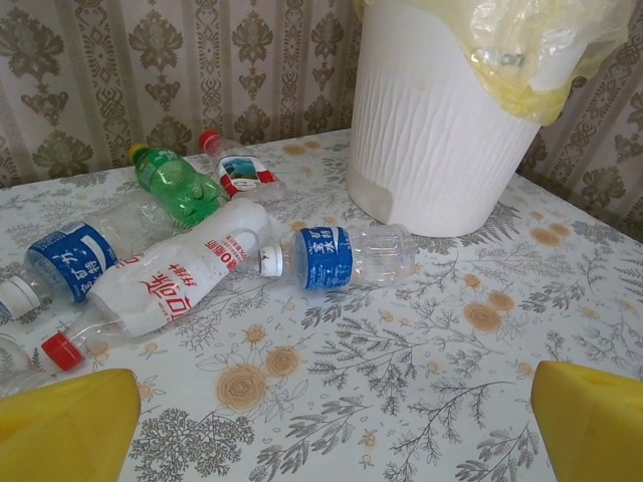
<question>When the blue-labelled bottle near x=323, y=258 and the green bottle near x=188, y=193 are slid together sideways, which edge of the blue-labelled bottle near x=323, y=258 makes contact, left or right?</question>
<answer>left</answer>
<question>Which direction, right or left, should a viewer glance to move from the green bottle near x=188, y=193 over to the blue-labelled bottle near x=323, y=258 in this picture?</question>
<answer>right</answer>
